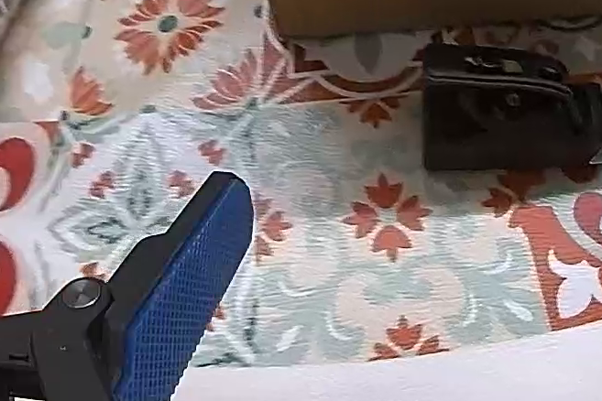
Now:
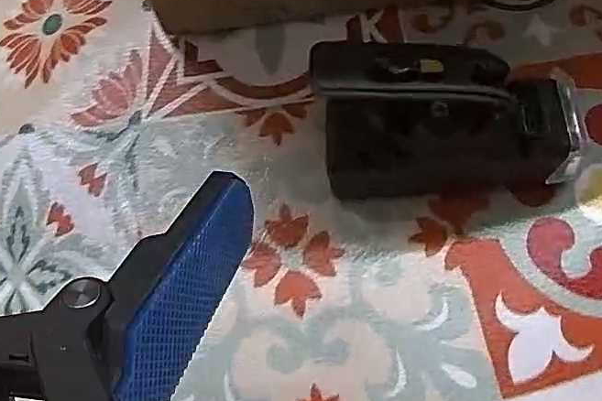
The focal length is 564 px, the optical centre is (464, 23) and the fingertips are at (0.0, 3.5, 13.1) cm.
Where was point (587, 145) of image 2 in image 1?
out of view
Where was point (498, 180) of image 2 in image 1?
[552, 161]
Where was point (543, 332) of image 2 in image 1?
[585, 280]
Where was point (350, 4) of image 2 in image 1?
[436, 20]
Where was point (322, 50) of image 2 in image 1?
[432, 50]
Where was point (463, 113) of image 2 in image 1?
[533, 103]
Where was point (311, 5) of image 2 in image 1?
[405, 19]
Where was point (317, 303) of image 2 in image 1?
[407, 251]
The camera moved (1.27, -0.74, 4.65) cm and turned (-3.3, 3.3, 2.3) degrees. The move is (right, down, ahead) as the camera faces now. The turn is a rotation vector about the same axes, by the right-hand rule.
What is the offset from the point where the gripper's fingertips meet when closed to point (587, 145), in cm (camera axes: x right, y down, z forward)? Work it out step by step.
Same point in image 1: out of view, so can't triangulate
Estimated depth: about 16.8 cm
Right of the camera: about 3.8 cm
Down from the camera: about 3.8 cm
Offset = (right, down, depth) - fingertips = (3.8, 3.8, 16.8) - (0.0, 3.5, 13.1) = (3.8, 0.3, 3.7) cm
Would the fingertips close on that exact spot? no
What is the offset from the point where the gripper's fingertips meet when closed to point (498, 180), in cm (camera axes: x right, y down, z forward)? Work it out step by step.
Same point in image 1: (552, 161)
Lens distortion: small
With the camera's turn undone = (552, 161) rotated by (3.3, -3.3, -2.3) degrees = (523, 123)
Disparity in y = 123 - 180 = -57 px
Pixels from centre = 123 - 23 = 100 px
Depth = (focal length * move down - pixels from centre * move ahead) / disparity = (564 * (-0.74) - 100 * 4.65) / (-57) = (-417.36 - 465) / (-57) = -882.36 / (-57) = 15.5 cm
Right of the camera: about 1.0 cm
Down from the camera: about 4.5 cm
Offset = (right, down, depth) - fingertips = (1.0, 4.5, 15.5) - (0.0, 3.5, 13.1) = (1.0, 1.0, 2.4) cm
Would the fingertips close on that exact spot? no
